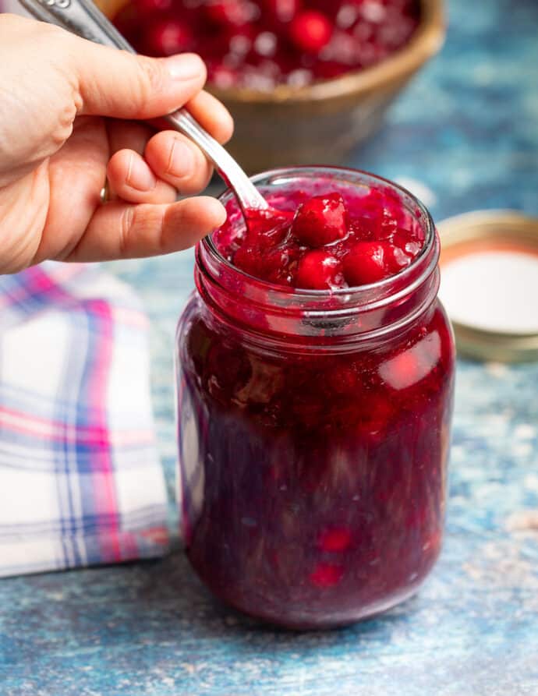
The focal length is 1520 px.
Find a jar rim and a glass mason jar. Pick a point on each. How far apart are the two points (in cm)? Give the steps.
Jar rim: at (330, 291), depth ~ 44.2 cm
Glass mason jar: at (313, 429), depth ~ 45.6 cm
Gap in the image plane ~ 4.1 cm
Depth gap = 45.6 - 44.2 = 1.4 cm
Straight-line distance = sqrt(gap in the image plane**2 + depth gap**2) = sqrt(4.1**2 + 1.4**2) = 4.3 cm
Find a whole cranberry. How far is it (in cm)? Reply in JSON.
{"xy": [320, 220], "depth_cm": 45.2}
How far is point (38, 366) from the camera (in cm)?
59.9
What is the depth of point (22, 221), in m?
0.498
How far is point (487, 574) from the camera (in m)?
0.530
